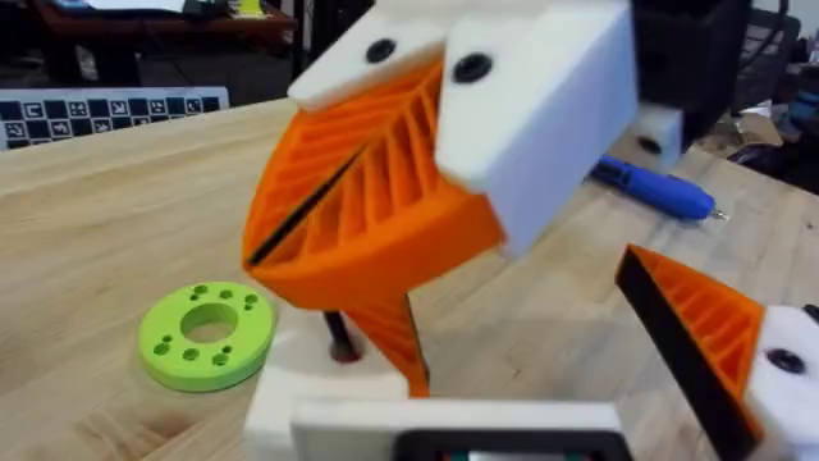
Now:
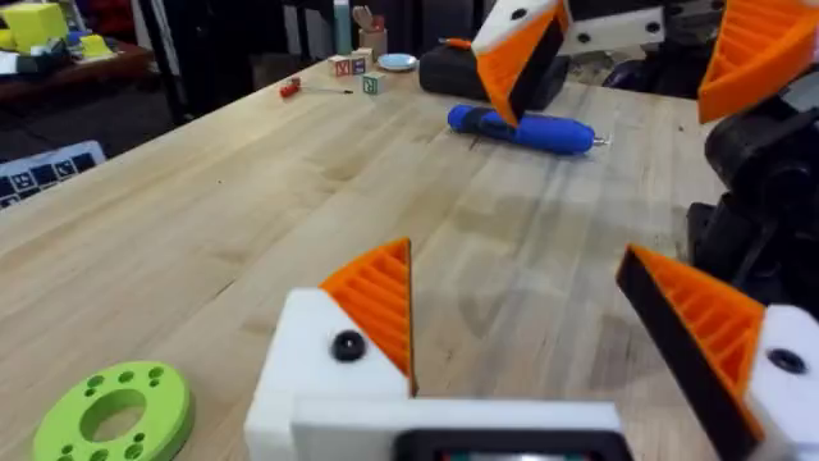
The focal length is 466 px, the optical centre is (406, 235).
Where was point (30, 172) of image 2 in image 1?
[165, 100]
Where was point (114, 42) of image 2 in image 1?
[266, 5]
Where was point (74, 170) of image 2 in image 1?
[200, 109]
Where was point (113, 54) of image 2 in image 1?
[263, 15]
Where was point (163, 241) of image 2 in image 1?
hidden
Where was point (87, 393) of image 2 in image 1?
[192, 298]
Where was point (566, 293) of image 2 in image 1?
[647, 352]
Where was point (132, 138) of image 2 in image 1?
[251, 95]
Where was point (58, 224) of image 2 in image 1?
[193, 148]
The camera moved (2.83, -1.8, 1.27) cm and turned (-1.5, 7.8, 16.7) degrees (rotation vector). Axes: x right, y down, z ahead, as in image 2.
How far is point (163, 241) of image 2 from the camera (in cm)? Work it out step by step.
Match in image 1: hidden, so can't triangulate
Depth: about 47.9 cm
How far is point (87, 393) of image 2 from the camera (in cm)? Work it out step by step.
Match in image 1: (192, 298)
Lens distortion: small
With the camera's turn undone = (192, 298) rotated by (1.5, -7.8, -16.7) degrees = (140, 362)
Parallax in x = 140 - 87 = 53 px
Pixels from centre = 140 - 406 = -266 px
Depth = (focal length * move right - pixels from centre * move ahead) / parallax = (466 * 2.83 - (-266) * 1.27) / 53 = (1318.78 - (-337.82)) / 53 = 1656.6 / 53 = 31.3 cm
